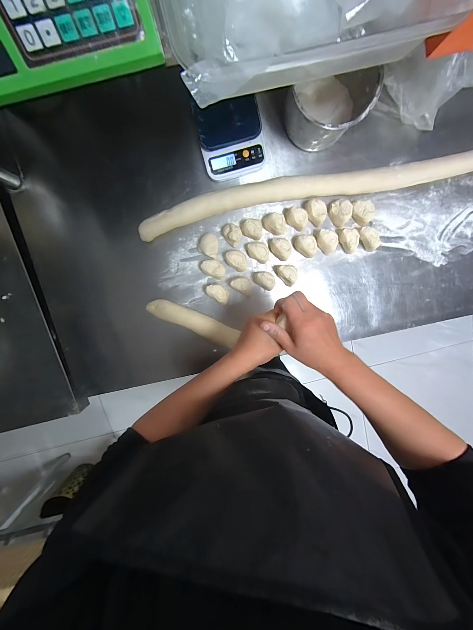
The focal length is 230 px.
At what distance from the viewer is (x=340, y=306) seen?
1.874 feet

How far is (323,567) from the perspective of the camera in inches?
6.07

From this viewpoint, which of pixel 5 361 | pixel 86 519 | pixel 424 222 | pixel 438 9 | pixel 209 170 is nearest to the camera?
pixel 86 519

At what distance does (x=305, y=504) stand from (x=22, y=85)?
0.48 meters

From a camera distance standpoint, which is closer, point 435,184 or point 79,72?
point 79,72

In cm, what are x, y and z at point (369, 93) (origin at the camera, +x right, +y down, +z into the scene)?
(24.6, -41.1, 42.1)

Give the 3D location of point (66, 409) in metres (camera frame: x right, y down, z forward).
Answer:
(-0.426, 0.237, 0.570)

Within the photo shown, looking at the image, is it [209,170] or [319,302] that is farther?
[319,302]

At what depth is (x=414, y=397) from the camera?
1776 mm

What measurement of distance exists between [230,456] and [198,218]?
44.8cm

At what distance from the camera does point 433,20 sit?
0.734 ft

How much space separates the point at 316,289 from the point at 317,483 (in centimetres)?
44.1

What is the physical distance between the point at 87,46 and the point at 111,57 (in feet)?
0.07

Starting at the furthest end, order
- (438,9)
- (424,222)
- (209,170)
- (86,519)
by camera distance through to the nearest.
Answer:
(424,222), (209,170), (438,9), (86,519)

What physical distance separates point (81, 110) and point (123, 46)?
1.271ft

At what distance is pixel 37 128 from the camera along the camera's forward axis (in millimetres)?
508

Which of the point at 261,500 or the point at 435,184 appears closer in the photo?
the point at 261,500

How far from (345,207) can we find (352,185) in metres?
0.06

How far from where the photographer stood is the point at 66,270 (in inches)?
22.95

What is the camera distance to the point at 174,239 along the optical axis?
1.744 feet

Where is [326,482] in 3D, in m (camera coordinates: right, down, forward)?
(0.085, 0.158, 0.215)

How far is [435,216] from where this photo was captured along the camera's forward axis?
1.798ft

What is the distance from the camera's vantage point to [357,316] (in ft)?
1.88
